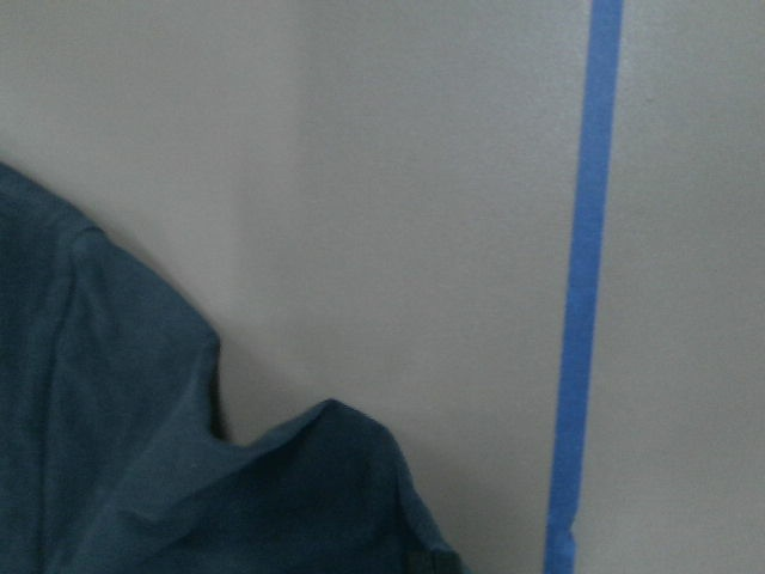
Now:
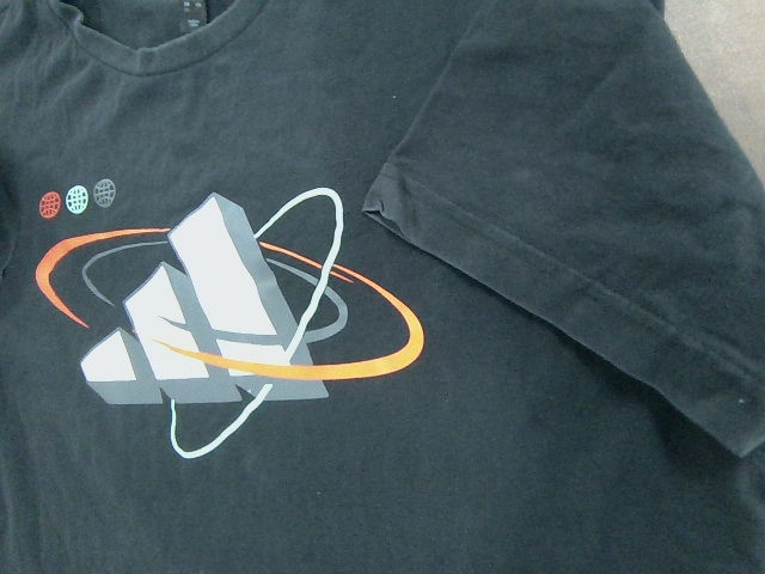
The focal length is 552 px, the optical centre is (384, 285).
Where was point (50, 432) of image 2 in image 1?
out of view
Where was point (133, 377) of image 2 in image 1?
out of view
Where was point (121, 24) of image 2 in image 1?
out of view
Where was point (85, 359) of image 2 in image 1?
out of view
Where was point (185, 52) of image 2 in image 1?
out of view
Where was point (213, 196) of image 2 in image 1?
out of view
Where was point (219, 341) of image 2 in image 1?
out of view
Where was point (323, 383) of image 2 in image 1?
out of view
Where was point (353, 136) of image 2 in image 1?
out of view
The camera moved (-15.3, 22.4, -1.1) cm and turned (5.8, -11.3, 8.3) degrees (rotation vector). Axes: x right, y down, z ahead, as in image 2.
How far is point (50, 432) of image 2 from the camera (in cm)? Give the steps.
In image 1: out of view, so can't triangulate
Depth by eye ~ 34.4 cm
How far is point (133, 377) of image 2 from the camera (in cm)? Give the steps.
In image 1: out of view, so can't triangulate
Depth by eye ~ 32.2 cm
